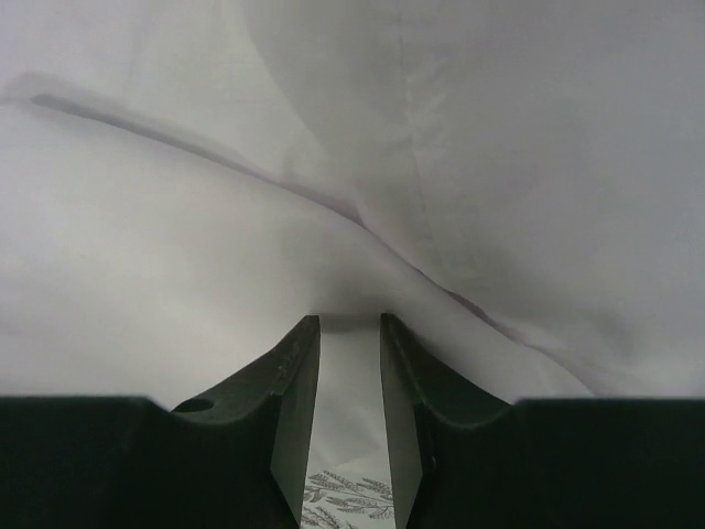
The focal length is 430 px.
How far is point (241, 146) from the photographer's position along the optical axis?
138mm

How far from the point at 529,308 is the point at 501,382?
2.8cm

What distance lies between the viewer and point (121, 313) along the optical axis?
201mm

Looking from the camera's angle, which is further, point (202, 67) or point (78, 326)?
point (78, 326)

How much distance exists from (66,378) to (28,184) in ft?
0.420

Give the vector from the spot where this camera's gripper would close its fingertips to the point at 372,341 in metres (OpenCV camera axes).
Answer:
(0.009, 0.007, 0.007)

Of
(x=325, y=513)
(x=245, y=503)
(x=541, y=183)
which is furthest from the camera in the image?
(x=325, y=513)

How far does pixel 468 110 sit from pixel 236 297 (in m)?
0.107

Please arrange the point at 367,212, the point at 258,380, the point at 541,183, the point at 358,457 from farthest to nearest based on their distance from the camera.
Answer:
the point at 358,457
the point at 367,212
the point at 541,183
the point at 258,380

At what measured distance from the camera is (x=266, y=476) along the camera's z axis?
0.204ft

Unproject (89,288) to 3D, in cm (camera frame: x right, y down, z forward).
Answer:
(-12.1, 0.9, 19.8)

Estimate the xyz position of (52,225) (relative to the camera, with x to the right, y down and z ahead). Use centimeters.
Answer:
(-12.9, -1.9, 18.3)

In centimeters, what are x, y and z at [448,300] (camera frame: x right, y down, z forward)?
(3.1, 1.0, 13.9)

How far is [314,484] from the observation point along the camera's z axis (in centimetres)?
22.9

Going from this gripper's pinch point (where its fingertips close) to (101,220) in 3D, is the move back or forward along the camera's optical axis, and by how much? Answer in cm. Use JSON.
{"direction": "forward", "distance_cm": 2.3}

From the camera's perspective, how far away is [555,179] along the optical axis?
0.113 m

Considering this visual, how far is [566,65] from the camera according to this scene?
100 mm

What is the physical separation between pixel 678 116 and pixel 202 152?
5.24 inches

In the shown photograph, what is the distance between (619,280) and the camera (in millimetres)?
120

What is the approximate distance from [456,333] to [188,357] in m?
0.128

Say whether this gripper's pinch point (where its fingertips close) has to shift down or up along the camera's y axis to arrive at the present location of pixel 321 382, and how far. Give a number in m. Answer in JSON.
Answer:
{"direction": "down", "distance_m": 0.026}

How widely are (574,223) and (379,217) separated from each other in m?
0.055

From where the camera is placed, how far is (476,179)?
0.118 meters

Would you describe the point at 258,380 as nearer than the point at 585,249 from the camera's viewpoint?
Yes

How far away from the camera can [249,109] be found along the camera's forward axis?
0.131 m

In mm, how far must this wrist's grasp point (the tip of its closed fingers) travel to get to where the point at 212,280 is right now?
58

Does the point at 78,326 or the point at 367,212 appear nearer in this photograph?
the point at 367,212
